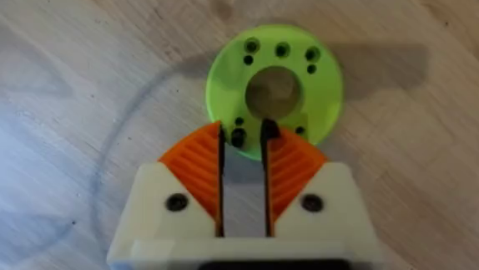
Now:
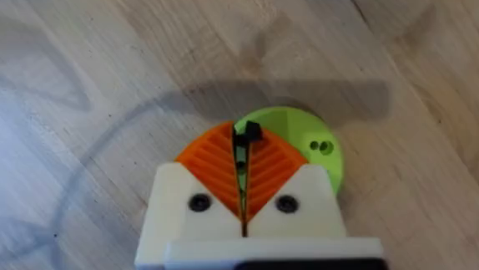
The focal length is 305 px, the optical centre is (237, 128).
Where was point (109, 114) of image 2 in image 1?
[92, 95]
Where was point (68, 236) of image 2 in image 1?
[85, 221]
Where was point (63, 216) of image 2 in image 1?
[76, 203]
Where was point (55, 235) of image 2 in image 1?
[73, 222]
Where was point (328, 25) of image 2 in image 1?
out of view
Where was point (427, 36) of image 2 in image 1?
out of view
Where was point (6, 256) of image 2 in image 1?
[35, 249]
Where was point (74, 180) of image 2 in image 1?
[76, 166]
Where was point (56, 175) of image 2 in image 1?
[58, 166]
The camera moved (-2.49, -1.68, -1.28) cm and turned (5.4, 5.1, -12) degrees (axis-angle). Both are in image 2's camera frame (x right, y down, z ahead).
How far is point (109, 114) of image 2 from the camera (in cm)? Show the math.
In image 1: (92, 95)
Lens distortion: small
With the camera's turn undone = (92, 95) rotated by (-5.4, -5.1, 12) degrees = (67, 89)
Shift in x = 67 - 109 = -42 px
Pixels from centre = 67 - 237 = -170 px
Depth = (focal length * move right - pixels from centre * move ahead) / shift = (305 * (-2.49) - (-170) * (-1.28)) / (-42) = (-759.45 - 217.6) / (-42) = -977.05 / (-42) = 23.3 cm
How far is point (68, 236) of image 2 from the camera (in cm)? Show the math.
In image 1: (85, 221)
Lens distortion: small
With the camera's turn undone = (85, 221) rotated by (-5.4, -5.1, 12) degrees = (23, 219)
Shift in x = 23 - 68 = -45 px
Pixels from centre = 23 - 237 = -214 px
Depth = (focal length * move right - pixels from centre * move ahead) / shift = (305 * (-2.49) - (-214) * (-1.28)) / (-45) = (-759.45 - 273.92) / (-45) = -1033.37 / (-45) = 23.0 cm
